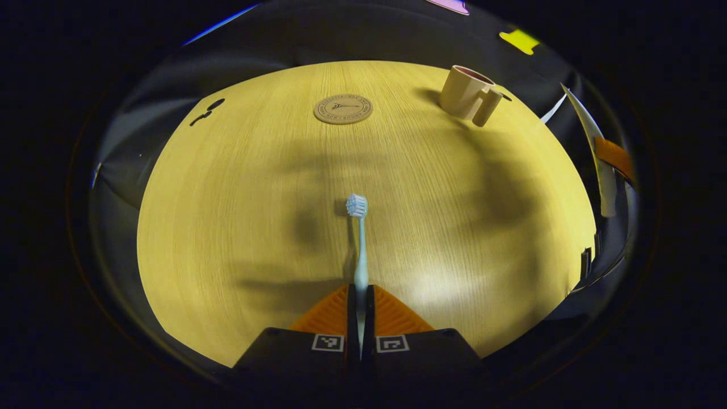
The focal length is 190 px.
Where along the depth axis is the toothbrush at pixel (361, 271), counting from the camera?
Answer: The toothbrush at pixel (361, 271) sits about 13.7 cm away.
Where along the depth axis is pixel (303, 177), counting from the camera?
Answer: Pixel (303, 177) sits about 18.8 cm away.
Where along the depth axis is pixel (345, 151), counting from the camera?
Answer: Pixel (345, 151) sits about 20.5 cm away.
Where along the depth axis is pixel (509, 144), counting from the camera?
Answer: Pixel (509, 144) sits about 24.0 cm away.
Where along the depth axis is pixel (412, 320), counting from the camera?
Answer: Pixel (412, 320) sits about 8.2 cm away.
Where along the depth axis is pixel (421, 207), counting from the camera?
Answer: Pixel (421, 207) sits about 18.2 cm away.
